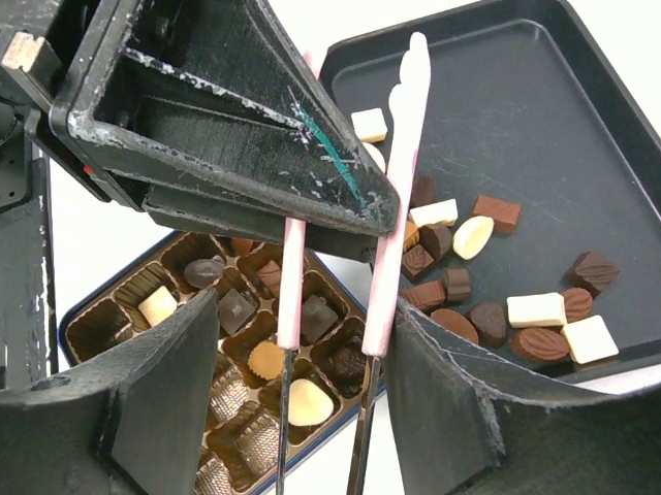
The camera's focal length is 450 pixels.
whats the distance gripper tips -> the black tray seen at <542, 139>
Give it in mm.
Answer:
around 330 mm
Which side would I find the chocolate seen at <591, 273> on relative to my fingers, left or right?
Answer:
right
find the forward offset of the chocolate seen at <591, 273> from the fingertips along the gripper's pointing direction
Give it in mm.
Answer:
around 106 mm
